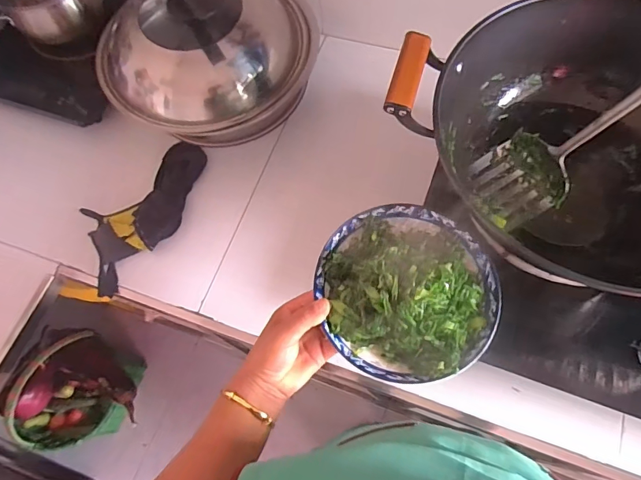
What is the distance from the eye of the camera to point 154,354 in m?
1.300

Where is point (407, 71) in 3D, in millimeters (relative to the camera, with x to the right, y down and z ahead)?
(87, -167, 424)

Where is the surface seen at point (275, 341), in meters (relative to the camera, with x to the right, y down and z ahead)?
(-0.041, 0.096, 0.415)

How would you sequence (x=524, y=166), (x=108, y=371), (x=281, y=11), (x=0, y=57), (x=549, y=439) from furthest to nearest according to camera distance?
(x=108, y=371) > (x=549, y=439) > (x=0, y=57) > (x=281, y=11) > (x=524, y=166)

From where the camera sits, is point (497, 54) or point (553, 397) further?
point (553, 397)

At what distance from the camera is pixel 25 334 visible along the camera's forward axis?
0.694 m

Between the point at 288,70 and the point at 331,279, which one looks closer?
the point at 331,279

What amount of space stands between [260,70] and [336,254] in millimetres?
410

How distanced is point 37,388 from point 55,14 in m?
0.922

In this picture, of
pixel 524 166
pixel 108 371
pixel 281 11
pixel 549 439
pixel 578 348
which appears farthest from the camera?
pixel 108 371

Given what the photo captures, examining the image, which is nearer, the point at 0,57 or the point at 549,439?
the point at 0,57

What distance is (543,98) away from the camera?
0.495m

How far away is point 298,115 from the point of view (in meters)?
0.766

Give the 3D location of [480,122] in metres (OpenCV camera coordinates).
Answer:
(0.201, -0.148, 0.536)

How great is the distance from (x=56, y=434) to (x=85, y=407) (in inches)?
4.11

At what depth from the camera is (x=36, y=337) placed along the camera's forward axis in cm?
116.7

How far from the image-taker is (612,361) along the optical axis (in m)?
0.617

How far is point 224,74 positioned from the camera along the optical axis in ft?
2.281

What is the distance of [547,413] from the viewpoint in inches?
40.94

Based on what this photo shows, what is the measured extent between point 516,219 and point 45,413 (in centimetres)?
125.4

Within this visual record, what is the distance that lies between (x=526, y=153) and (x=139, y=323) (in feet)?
3.924

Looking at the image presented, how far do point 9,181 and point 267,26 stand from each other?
2.450ft

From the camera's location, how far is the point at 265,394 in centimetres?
42.6
